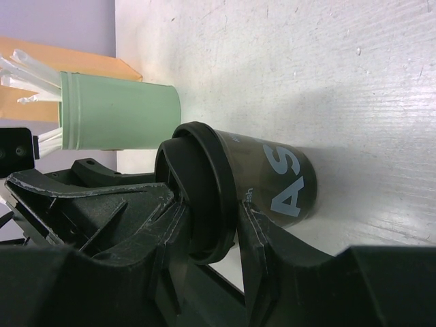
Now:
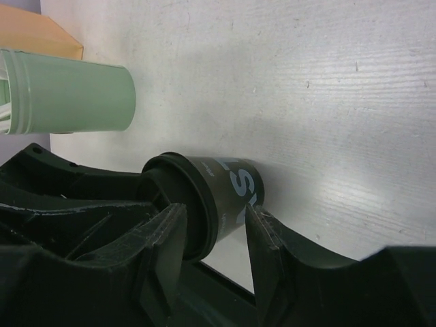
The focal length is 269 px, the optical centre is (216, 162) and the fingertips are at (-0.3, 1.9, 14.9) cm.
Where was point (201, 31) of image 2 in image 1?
[237, 29]
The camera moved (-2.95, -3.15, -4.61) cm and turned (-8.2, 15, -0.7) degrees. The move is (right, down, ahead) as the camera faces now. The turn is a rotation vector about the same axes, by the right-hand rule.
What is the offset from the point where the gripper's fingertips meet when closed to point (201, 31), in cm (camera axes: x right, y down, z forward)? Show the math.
Same point in image 1: (237, 29)
Lens distortion: small
With the camera's turn undone = (237, 29) rotated by (8.2, -15, 0.7) degrees = (167, -26)
Shift in y = -26 - 31 = -57 px
Pixels from centre = -26 - 162 = -188 px
Depth = (focal length * move down - pixels from centre * move ahead) / shift = (269 * (-3.15) - (-188) * (-4.61)) / (-57) = (-847.35 - 866.68) / (-57) = -1714.03 / (-57) = 30.1 cm
Right of the camera = (x - centre x) * depth / focal length = (201 - 216) * 30.1 / 269 = -1.7 cm
Down from the camera = (y - centre y) * depth / focal length = (31 - 162) * 30.1 / 269 = -14.7 cm
Offset = (right, down, depth) - fingertips = (-1.7, -14.7, 30.1) - (-0.3, 1.9, 14.9) = (-1.4, -16.6, 15.2) cm
Between the fingers? no
